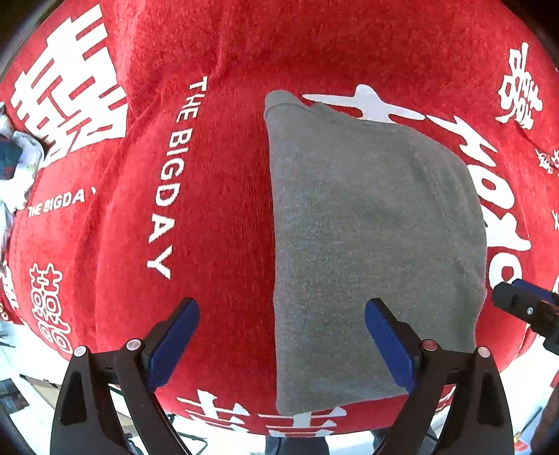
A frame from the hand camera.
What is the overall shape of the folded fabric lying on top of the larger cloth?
Roughly rectangular with rounded corners

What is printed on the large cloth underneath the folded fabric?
It is printed with white lettering, including the words "THE BIG DAY", and white character-like symbols.

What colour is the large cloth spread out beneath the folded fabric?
The large cloth is red.

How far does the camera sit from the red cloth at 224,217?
23.5cm

